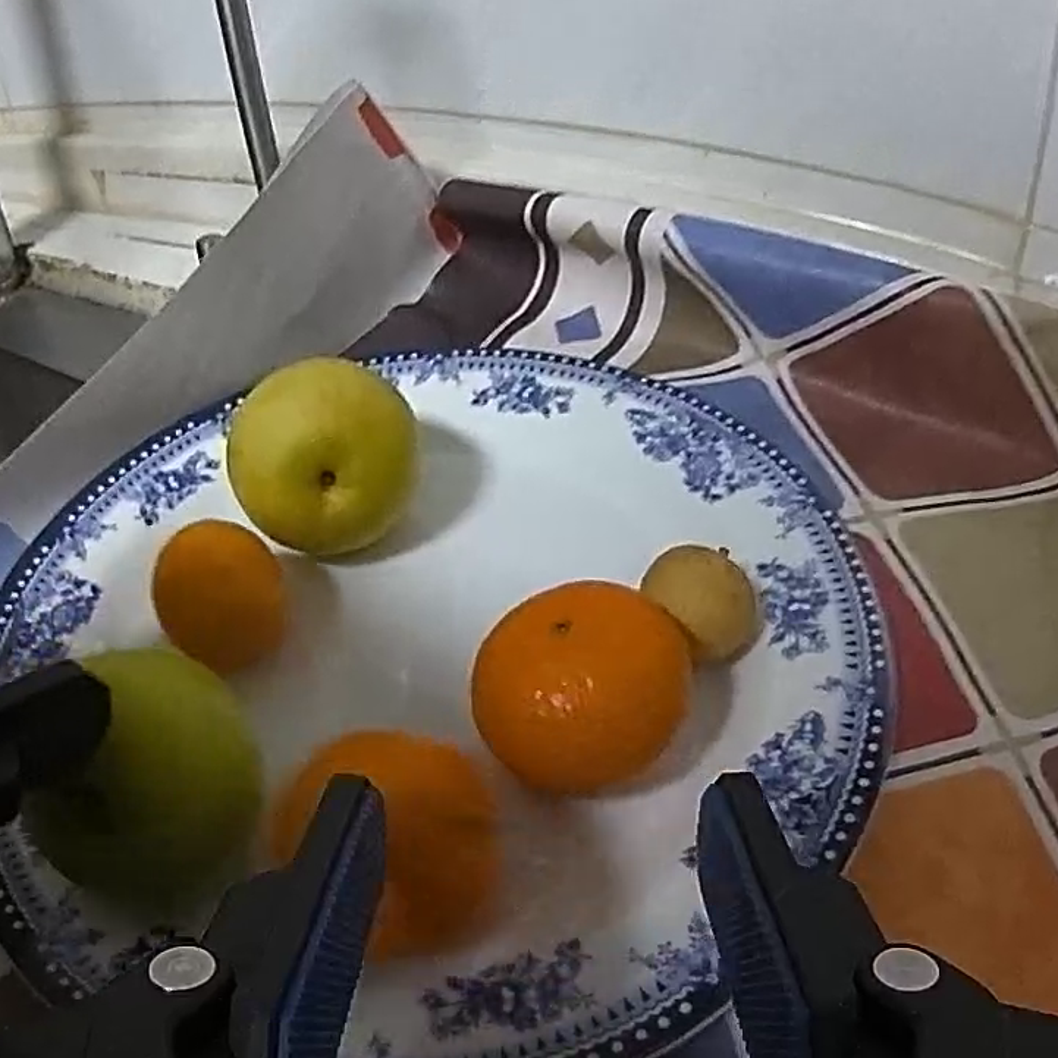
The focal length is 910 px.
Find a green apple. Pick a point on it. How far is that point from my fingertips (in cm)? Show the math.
Where the fingertips would meet: at (547, 802), depth ~ 12.9 cm
Green apple: at (320, 440), depth ~ 20.4 cm
Ahead = object depth - fingertip depth = 20.4 - 12.9 = 7.5 cm
Right of the fingertips ~ -5.2 cm
Down from the fingertips ~ -6.2 cm
Total distance = sqrt(ahead**2 + right**2 + down**2) = sqrt(7.5**2 + (-5.2)**2 + (-6.2)**2) = 11.0 cm
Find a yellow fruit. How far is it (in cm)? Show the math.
Position in the image: (687, 580)
Edges: (667, 550), (747, 649)
Apparent span = sqrt((747 - 667)**2 + (649 - 550)**2) = 127 px
True span ~ 2.7 cm
Distance = focal length * true span / apparent span = 910 * 2.7 / 127 = 19.3 cm
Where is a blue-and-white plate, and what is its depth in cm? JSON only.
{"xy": [556, 467], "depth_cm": 24.5}
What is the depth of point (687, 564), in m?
0.191
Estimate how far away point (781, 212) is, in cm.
26.9
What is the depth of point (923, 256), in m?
0.246
